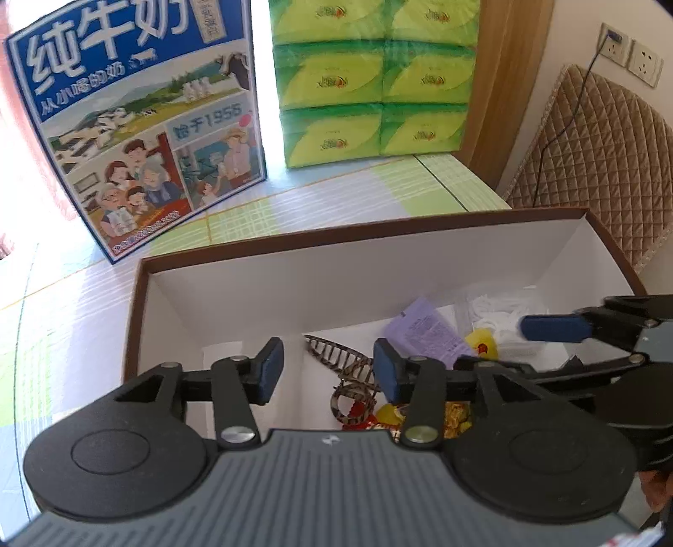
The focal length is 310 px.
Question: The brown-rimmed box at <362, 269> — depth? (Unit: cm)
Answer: 20.2 cm

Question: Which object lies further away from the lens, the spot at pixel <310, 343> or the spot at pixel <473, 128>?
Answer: The spot at pixel <473, 128>

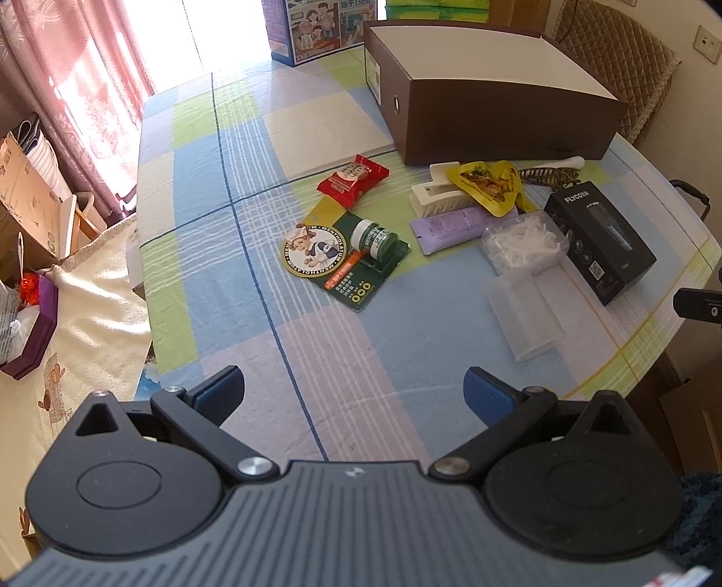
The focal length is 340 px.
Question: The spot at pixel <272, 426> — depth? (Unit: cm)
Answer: 24.9 cm

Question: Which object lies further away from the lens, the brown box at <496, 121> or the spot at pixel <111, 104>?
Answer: The spot at pixel <111, 104>

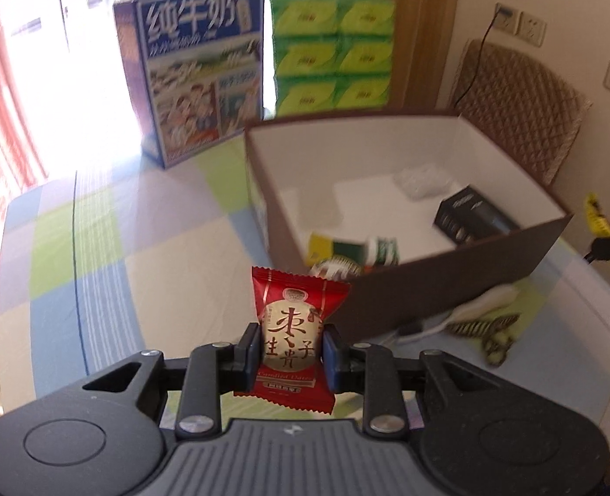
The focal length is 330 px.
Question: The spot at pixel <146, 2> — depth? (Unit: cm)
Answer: 28.9 cm

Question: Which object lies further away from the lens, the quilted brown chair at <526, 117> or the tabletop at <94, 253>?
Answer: The quilted brown chair

